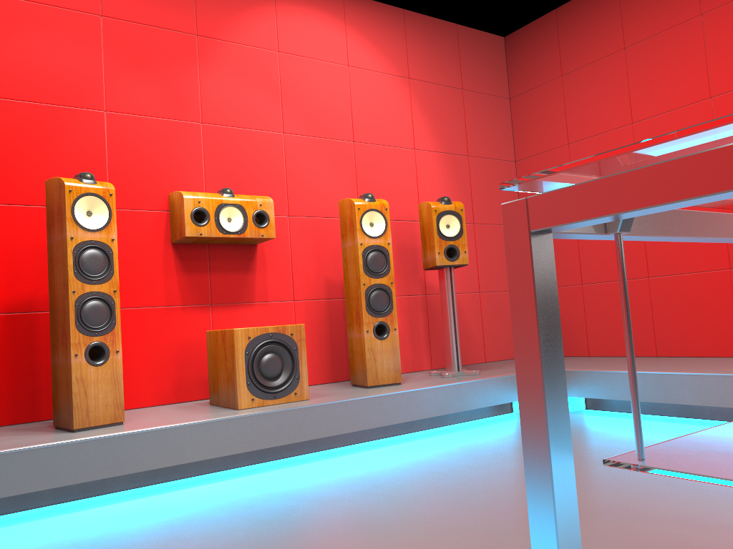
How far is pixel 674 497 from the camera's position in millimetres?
1932

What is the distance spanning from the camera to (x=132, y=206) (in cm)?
323

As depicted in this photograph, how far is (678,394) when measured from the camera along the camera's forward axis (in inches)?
120

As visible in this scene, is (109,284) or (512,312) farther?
(109,284)

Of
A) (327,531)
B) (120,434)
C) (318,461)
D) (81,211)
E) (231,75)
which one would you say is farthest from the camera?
(231,75)

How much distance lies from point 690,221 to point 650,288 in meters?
3.77

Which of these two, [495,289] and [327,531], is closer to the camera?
[327,531]

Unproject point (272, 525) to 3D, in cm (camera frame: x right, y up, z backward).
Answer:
(-29, -77, -194)

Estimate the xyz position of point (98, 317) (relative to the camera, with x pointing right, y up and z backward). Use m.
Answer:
(-1.08, -0.17, -2.56)

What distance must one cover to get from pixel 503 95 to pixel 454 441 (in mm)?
2948

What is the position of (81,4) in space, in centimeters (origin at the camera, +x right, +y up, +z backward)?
(-143, 136, -319)

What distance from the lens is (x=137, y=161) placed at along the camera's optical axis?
3.27 metres

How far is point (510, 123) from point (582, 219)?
4753 mm

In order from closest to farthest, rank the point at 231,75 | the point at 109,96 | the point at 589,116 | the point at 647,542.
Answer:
the point at 647,542, the point at 109,96, the point at 231,75, the point at 589,116

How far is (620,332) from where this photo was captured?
4180 mm

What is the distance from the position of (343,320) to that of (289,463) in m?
1.23

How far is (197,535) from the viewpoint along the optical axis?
1887 mm

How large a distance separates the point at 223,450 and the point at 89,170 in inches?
61.7

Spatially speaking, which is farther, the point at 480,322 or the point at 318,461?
the point at 480,322

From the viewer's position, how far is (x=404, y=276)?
4176 mm

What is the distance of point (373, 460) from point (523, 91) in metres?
3.24

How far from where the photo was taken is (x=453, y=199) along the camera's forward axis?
450 centimetres

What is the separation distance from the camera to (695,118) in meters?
3.75
